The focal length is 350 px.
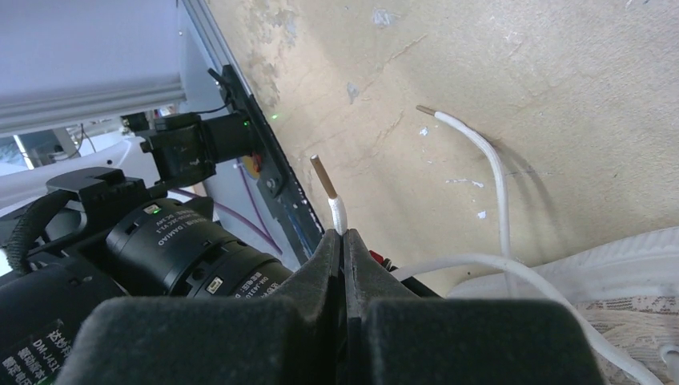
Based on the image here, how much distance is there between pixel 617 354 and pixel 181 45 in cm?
75.9

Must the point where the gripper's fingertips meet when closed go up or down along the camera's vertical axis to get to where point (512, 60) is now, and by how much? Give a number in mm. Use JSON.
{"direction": "up", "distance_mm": 89}

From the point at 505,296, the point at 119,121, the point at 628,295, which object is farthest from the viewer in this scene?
the point at 119,121

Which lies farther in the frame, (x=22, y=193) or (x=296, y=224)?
(x=296, y=224)

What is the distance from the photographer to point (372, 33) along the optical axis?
0.260 m

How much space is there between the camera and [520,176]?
0.665 ft

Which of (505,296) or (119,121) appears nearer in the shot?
(505,296)

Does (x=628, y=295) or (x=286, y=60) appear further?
(x=286, y=60)

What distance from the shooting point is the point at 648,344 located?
12.8 cm

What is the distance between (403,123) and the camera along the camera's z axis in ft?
0.870

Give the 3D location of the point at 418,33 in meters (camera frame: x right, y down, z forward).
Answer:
(0.047, -0.108, 0.227)

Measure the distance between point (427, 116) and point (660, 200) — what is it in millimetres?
137

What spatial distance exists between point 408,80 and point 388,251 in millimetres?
164

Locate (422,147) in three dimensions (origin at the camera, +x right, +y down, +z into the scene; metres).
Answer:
(0.057, -0.038, 0.258)

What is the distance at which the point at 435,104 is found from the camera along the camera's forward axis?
23.5 centimetres

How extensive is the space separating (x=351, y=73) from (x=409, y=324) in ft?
0.944

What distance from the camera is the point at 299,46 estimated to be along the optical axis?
13.64 inches

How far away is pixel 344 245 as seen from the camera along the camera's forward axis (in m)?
0.122

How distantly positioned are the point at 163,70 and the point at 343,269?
0.762m

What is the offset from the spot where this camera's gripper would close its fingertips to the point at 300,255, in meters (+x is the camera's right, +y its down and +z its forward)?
(-0.066, 0.069, 0.367)

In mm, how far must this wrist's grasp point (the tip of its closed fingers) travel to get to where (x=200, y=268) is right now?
68

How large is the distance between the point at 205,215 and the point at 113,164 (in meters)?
0.231

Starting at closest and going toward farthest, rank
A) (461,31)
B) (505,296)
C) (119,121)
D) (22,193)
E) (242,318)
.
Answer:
(242,318) → (461,31) → (505,296) → (22,193) → (119,121)

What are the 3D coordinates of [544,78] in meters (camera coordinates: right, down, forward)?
(0.100, -0.061, 0.174)

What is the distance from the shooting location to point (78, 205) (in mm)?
180

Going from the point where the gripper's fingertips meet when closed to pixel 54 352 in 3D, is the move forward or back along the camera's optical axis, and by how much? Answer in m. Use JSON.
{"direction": "back", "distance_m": 0.029}

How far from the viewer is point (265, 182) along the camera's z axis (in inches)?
20.49
